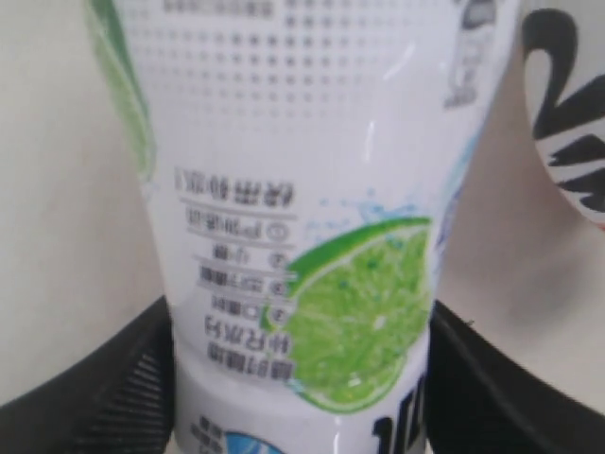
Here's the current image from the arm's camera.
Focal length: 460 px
Q1. Tell me if the spot at [583, 126] is nearer to the camera than 8 centimetres.
[1] Yes
[2] No
A1. [2] No

Q2. Say the depth of the spot at [563, 339].
[1] 18.5 centimetres
[2] 10.8 centimetres
A2. [1] 18.5 centimetres

Q3. What's the depth of the spot at [535, 125] in this frame?
[1] 19.8 centimetres
[2] 7.3 centimetres
[3] 12.0 centimetres
A3. [3] 12.0 centimetres

Q4. Identify the one closer to the camera: the spot at [358, 321] or the spot at [129, 320].
[1] the spot at [129, 320]
[2] the spot at [358, 321]
A4. [2] the spot at [358, 321]

Q5. What's the camera depth reading for the spot at [345, 312]?
[1] 26.3 centimetres
[2] 13.6 centimetres
[3] 7.1 centimetres
[4] 3.7 centimetres
A5. [3] 7.1 centimetres

Q6. Please report the distance between the lens and the spot at [213, 362].
[1] 17.1 centimetres
[2] 3.8 centimetres
[3] 8.0 centimetres
[4] 36.5 centimetres
A6. [3] 8.0 centimetres

Q7. How much is the distance from the spot at [583, 126] to the spot at [129, 320]?
[1] 16.6 centimetres
[2] 4.5 centimetres
[3] 8.6 centimetres
A7. [1] 16.6 centimetres

